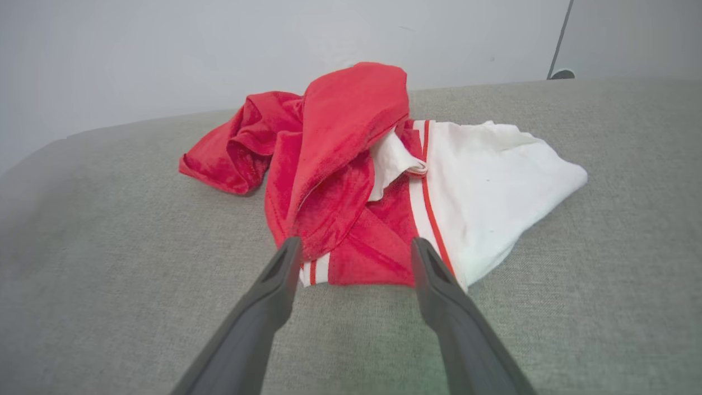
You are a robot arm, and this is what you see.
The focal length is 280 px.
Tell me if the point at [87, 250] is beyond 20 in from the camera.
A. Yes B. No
B. No
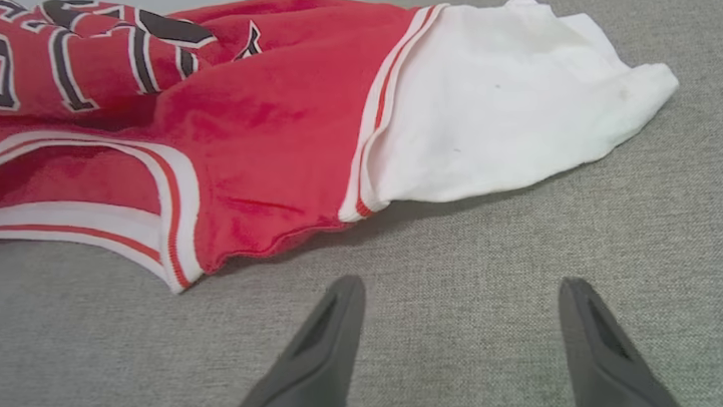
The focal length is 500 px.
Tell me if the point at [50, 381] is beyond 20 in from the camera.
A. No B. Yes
A. No
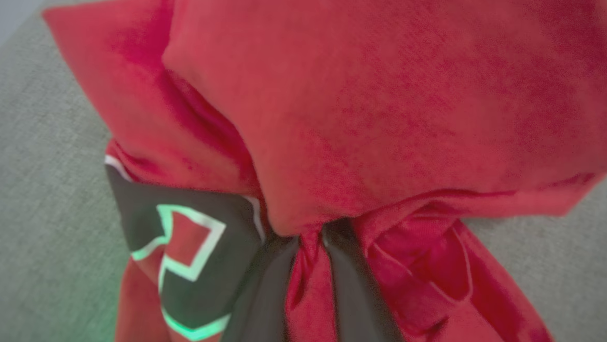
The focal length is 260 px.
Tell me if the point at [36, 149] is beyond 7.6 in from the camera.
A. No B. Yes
A. No
